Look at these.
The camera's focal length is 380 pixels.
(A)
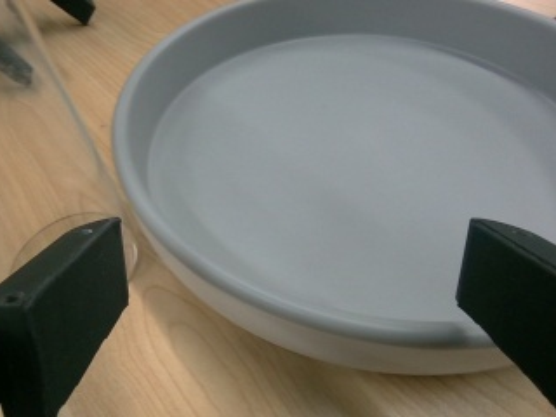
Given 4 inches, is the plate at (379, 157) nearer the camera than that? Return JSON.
{"value": false}

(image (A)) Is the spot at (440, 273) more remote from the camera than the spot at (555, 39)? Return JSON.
{"value": false}

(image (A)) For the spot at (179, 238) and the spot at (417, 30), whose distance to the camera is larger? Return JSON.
{"value": "spot at (417, 30)"}

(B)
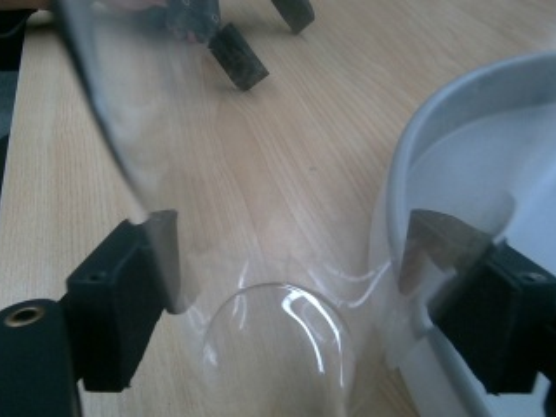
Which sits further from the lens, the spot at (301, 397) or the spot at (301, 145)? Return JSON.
{"value": "spot at (301, 145)"}

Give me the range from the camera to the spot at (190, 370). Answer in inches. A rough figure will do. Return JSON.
{"value_in": 5}

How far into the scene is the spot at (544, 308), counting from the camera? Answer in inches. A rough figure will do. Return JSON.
{"value_in": 3}

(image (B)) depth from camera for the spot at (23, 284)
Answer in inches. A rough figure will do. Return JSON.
{"value_in": 6}

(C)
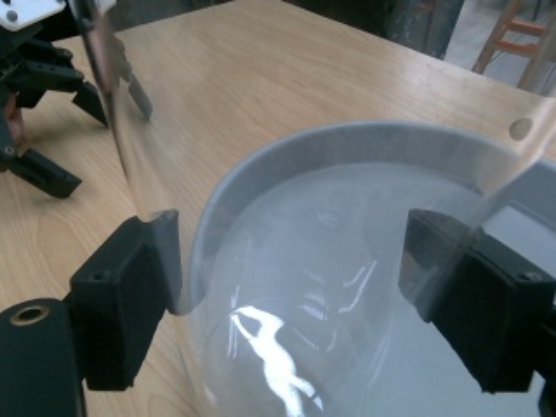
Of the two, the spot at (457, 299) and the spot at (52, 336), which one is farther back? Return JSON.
{"value": "spot at (457, 299)"}

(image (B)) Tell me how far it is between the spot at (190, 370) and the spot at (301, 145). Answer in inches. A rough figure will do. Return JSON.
{"value_in": 5}

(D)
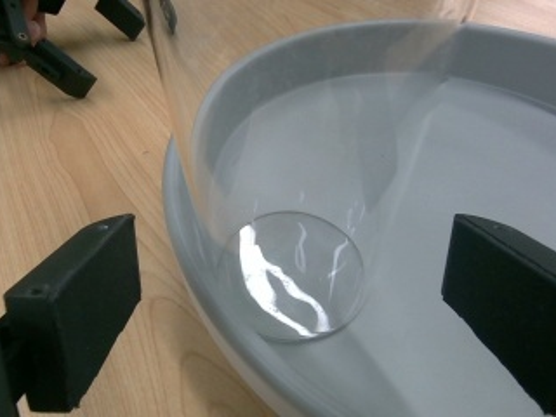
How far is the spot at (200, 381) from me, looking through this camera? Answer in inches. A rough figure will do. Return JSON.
{"value_in": 5}

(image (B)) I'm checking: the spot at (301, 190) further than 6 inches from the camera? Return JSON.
{"value": true}

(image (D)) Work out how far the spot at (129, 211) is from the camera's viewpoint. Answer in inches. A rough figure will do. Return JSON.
{"value_in": 8}

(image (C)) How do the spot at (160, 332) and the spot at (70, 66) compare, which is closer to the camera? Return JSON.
{"value": "spot at (160, 332)"}

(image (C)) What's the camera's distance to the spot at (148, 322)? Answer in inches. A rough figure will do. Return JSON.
{"value_in": 3}

